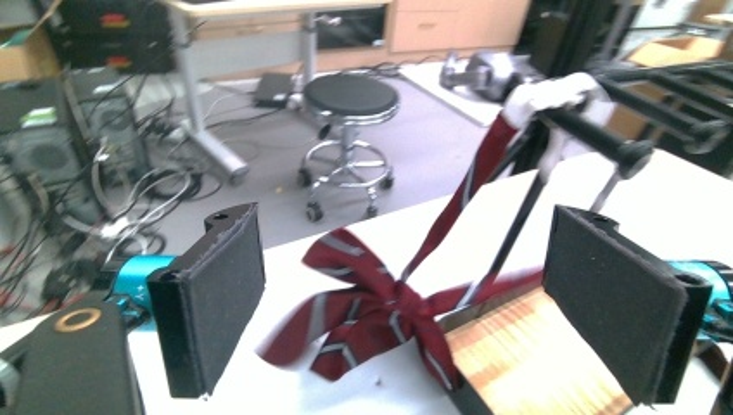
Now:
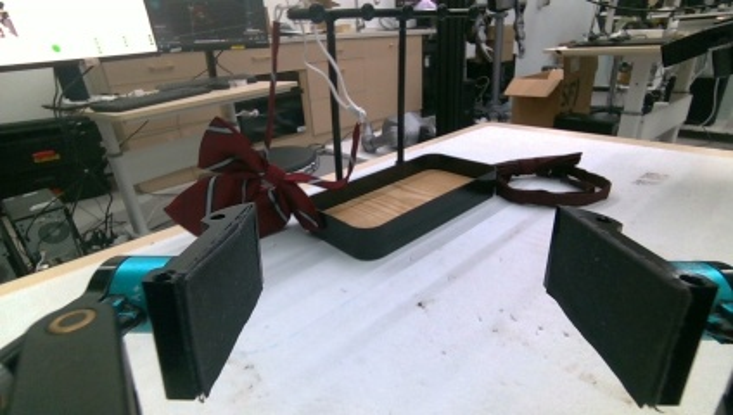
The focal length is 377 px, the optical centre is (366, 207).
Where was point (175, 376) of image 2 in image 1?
on the gripper
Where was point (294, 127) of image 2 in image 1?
[372, 38]
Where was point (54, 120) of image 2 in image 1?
out of view
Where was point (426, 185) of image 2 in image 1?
hidden
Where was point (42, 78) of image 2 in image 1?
out of view
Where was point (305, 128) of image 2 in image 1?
[382, 42]
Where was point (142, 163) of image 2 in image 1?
[209, 58]
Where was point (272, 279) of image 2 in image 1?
out of view
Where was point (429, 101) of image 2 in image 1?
[527, 37]
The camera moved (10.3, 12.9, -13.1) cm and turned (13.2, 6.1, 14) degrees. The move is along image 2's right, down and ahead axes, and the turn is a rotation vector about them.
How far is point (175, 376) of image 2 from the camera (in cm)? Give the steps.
Same point in image 1: it moves with the camera, so can't triangulate
Estimated depth: about 6.8 cm
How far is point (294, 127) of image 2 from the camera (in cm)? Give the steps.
Same point in image 1: (372, 38)
Lens distortion: small
With the camera's turn undone = (372, 38) rotated by (-13.2, -6.1, -14) degrees = (305, 140)
Disparity in y = 140 - 127 = 13 px
Pixels from centre = 140 - 207 = -67 px
Depth = (focal length * move down - pixels from centre * move ahead) / disparity = (377 * 12.9 - (-67) * (-13.1)) / 13 = (4863.3 - 877.7) / 13 = 3985.6 / 13 = 306.6 cm
